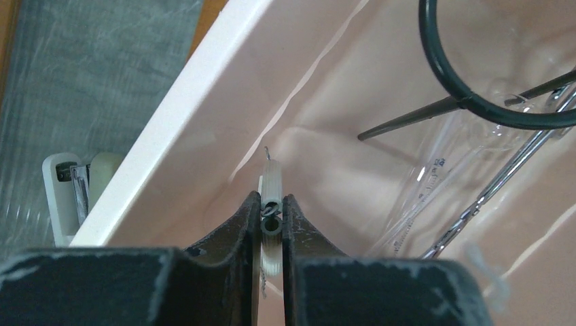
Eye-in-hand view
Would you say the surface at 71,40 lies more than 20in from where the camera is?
No

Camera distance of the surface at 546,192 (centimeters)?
20.4

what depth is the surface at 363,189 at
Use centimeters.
23.0

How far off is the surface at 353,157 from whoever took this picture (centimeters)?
22.8

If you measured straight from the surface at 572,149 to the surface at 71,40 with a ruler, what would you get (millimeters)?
397

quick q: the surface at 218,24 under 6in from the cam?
Yes

